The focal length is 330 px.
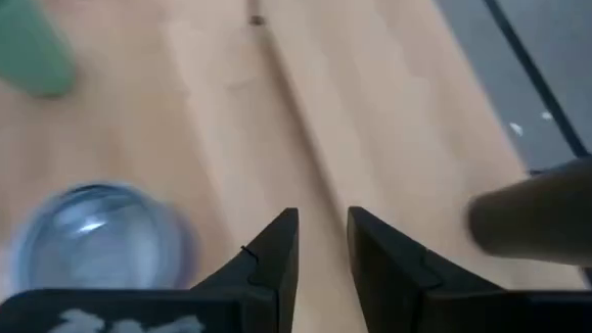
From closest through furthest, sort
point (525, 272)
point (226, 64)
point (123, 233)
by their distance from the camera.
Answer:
point (123, 233) → point (525, 272) → point (226, 64)

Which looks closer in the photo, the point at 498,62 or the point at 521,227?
the point at 521,227

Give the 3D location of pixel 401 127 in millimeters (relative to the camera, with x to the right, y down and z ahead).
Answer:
(103, -39, 324)

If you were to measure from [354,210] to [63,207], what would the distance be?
20.6 centimetres

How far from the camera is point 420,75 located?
0.34 m

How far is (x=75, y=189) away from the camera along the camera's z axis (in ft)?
0.71

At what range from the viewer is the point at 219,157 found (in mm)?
339

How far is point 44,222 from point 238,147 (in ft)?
0.59

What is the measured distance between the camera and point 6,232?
293 millimetres

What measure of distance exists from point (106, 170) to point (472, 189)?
0.35 meters

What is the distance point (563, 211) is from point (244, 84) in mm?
299

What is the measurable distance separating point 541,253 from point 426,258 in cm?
23.2

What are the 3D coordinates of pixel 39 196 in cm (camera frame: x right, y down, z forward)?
(-24.3, 2.9, 30.5)

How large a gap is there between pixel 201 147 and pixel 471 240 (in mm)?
274

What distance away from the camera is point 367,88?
331 mm

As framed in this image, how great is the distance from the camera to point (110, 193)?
220 millimetres

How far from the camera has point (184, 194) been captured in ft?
1.06

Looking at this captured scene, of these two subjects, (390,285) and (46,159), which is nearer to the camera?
(390,285)

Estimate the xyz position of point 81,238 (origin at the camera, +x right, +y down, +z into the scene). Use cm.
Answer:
(-14.0, 4.7, 21.1)

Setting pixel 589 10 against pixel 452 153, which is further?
pixel 589 10

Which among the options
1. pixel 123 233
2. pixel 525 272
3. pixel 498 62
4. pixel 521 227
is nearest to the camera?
pixel 123 233

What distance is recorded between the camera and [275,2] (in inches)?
13.50

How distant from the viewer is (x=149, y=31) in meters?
0.37
